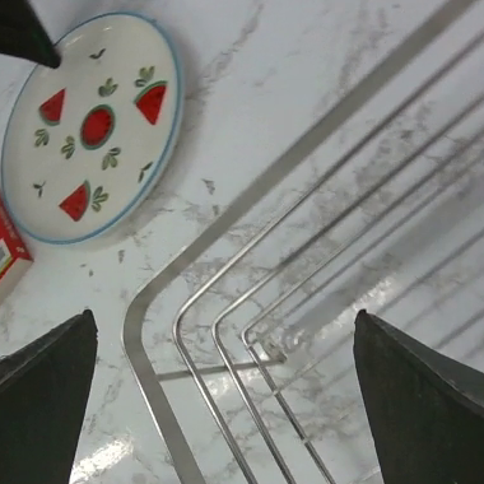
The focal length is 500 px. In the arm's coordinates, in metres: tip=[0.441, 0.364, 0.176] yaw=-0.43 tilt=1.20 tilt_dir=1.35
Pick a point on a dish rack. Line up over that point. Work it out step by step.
Dish rack: at (450, 206)
Where the gripper would land: (357, 362)
Gap right in the image ≈ 0.060 m
Gap up in the image ≈ 0.081 m
Image right, in the arm's axes = (cos(yaw), sin(yaw)) = (cos(-0.43), sin(-0.43)) = (0.909, -0.417)
Image up, in the arm's axes = (-sin(yaw), cos(yaw)) = (0.417, 0.909)
Move = gap right * image right + gap up * image up = 0.060 * (0.909, -0.417) + 0.081 * (0.417, 0.909) = (0.088, 0.049) m
Goal = tip + move = (0.441, 0.364) + (0.088, 0.049) = (0.529, 0.413) m
Length of the move = sqrt(0.088^2 + 0.049^2) = 0.101 m
Lined up to begin with (within 0.02 m)? 0.101 >= 0.02, so no
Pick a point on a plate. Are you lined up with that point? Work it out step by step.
Plate: at (93, 126)
Where the gripper would land: (357, 362)
Gap right in the image ≈ -0.210 m
Gap up in the image ≈ 0.207 m
Image right, in the arm's axes = (cos(yaw), sin(yaw)) = (cos(-0.43), sin(-0.43)) = (0.909, -0.417)
Image up, in the arm's axes = (-sin(yaw), cos(yaw)) = (0.417, 0.909)
Move = gap right * image right + gap up * image up = -0.210 * (0.909, -0.417) + 0.207 * (0.417, 0.909) = (-0.105, 0.276) m
Goal = tip + move = (0.441, 0.364) + (-0.105, 0.276) = (0.336, 0.640) m
Length of the move = sqrt((-0.105)^2 + 0.276^2) = 0.295 m
Lined up (within 0.02 m)? 0.295 >= 0.02, so no
